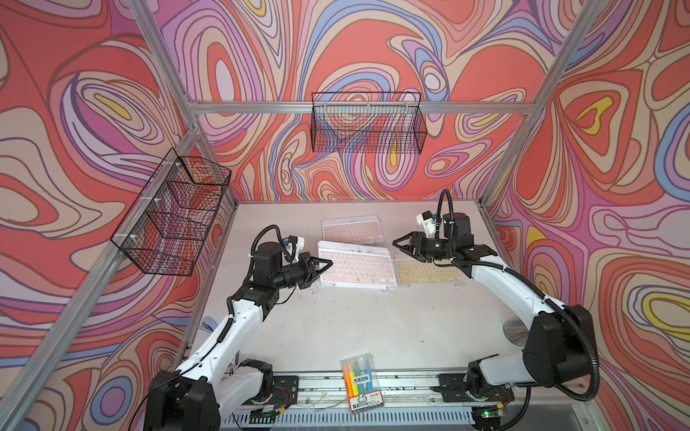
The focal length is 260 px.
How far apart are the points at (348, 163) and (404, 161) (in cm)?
23.6
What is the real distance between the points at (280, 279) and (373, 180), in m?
0.684
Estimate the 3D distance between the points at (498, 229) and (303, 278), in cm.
93.4
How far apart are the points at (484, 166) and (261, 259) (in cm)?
99.9
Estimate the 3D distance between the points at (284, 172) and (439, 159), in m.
0.661
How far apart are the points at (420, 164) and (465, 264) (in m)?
0.616
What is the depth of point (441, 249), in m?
0.721
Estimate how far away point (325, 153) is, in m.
1.077
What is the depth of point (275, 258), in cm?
62.4
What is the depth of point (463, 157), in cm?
109.3
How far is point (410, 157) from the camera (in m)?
1.095
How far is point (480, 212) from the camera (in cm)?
121.3
